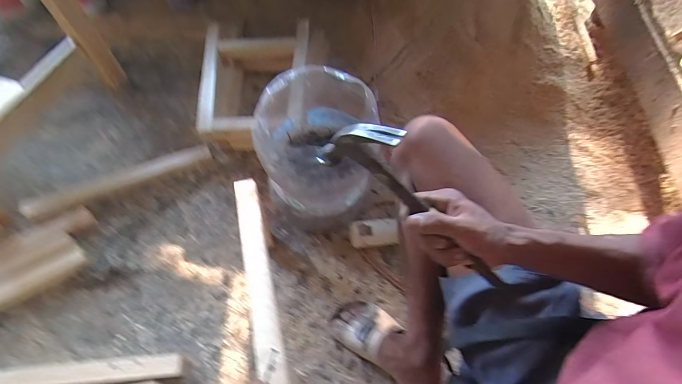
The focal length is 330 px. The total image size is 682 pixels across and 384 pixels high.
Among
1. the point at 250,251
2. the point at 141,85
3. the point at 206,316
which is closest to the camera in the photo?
the point at 250,251

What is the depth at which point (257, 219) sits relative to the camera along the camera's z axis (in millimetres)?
569

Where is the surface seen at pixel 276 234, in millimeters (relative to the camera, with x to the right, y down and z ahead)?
(-156, 102, 800)

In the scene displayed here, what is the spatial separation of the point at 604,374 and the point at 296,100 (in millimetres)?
656

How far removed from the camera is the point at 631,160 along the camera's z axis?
0.956 metres

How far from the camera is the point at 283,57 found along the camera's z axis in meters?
0.989

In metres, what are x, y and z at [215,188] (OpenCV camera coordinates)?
(-0.326, -0.009, 0.856)

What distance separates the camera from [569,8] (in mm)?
1234

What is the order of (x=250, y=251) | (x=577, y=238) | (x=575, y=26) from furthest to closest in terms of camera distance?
1. (x=575, y=26)
2. (x=250, y=251)
3. (x=577, y=238)

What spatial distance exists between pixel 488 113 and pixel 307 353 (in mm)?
828

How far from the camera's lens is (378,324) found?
0.654 meters

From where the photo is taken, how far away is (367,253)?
2.577ft

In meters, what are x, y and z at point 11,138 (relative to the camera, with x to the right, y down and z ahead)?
(-0.773, -0.125, 0.776)

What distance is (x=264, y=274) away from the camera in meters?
0.512

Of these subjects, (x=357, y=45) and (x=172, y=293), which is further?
(x=357, y=45)

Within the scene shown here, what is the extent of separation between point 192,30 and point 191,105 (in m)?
0.407

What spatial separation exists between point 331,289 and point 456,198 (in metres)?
0.450

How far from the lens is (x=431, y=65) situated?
0.969m

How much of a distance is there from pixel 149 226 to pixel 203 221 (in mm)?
128

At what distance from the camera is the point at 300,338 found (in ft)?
2.253

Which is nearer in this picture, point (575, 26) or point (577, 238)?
point (577, 238)

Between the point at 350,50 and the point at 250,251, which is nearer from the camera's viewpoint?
the point at 250,251

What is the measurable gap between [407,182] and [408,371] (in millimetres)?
322
